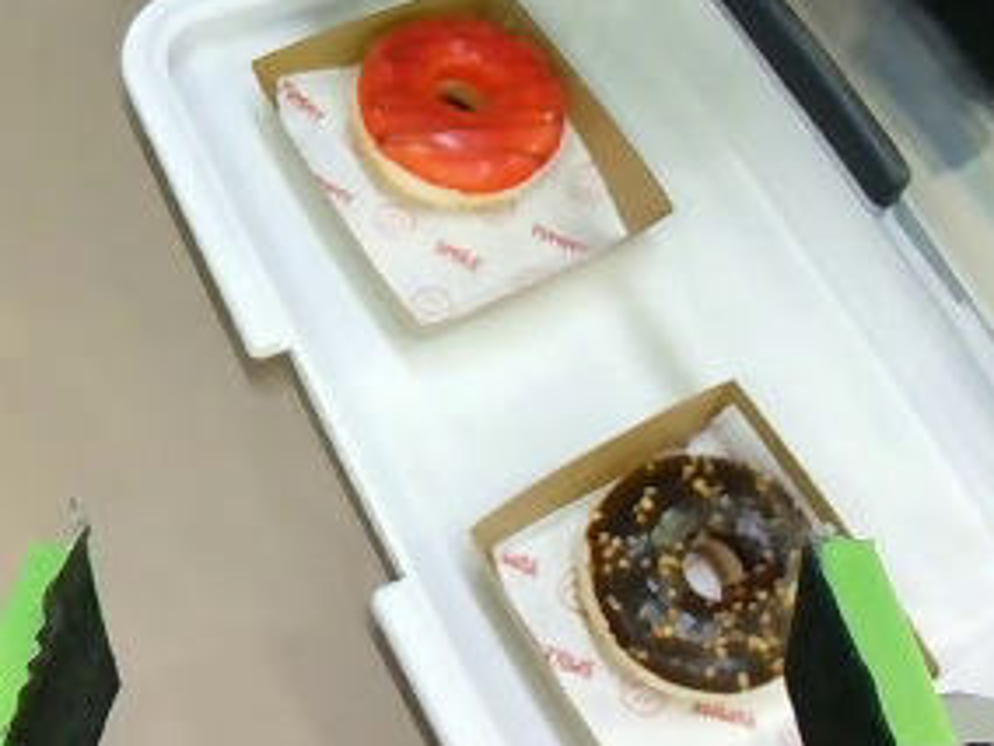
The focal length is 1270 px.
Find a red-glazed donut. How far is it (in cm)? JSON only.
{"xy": [463, 103], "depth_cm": 53.1}
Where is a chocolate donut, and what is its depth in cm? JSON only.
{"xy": [694, 541], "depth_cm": 44.1}
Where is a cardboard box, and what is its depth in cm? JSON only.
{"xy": [666, 432], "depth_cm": 46.6}
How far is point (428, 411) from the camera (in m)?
0.483
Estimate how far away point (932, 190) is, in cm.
53.0
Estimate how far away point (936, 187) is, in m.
0.533
